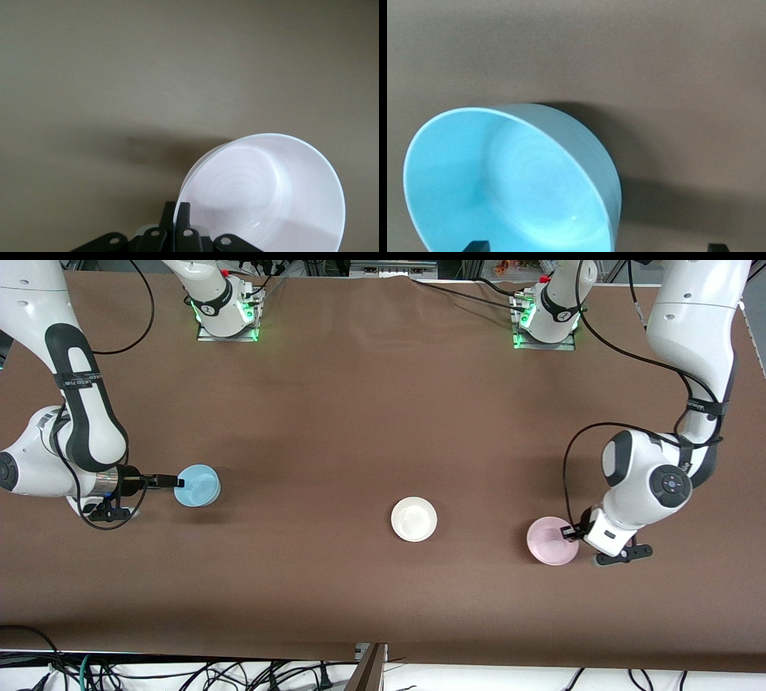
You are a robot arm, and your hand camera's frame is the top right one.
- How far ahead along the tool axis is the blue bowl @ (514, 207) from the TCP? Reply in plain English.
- The remaining forward travel before the fingers are even with the blue bowl @ (514, 207) is 7.0cm.
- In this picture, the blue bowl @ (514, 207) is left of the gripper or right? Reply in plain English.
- To reach the blue bowl @ (514, 207), the hand has to go left.
